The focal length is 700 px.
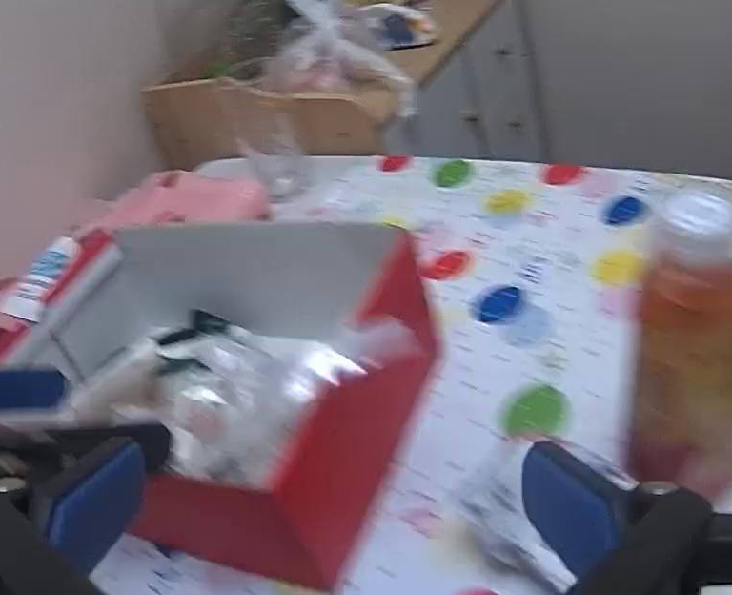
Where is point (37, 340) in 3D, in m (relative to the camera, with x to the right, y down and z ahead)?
(-0.255, 0.035, 0.511)

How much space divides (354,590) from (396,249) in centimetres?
21.1

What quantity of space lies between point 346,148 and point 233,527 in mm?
548

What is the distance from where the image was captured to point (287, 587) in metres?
0.397

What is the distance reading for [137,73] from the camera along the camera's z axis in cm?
92.1

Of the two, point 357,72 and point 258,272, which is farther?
point 357,72

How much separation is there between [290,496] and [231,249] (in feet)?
0.842

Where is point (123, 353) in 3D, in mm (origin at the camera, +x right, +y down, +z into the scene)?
(-214, 50, 601)

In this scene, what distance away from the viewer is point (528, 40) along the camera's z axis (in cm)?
125.8

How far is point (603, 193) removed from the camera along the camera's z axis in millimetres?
629

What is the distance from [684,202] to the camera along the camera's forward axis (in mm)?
283

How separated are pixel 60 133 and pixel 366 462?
25.34 inches

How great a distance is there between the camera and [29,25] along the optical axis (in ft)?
2.481

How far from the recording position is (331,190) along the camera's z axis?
0.757m

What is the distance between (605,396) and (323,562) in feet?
0.702

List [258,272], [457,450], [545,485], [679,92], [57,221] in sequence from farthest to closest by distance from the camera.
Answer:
[679,92] > [57,221] > [258,272] > [457,450] > [545,485]

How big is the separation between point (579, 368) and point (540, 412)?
0.047m

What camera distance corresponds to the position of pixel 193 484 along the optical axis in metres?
0.342

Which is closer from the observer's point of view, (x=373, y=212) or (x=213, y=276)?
(x=213, y=276)

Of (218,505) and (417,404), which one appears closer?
(218,505)

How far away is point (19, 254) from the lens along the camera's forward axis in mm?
794

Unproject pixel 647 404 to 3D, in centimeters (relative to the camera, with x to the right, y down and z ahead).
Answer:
(13.7, 5.2, 32.5)

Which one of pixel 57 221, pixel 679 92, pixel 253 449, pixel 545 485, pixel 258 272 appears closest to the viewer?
pixel 545 485
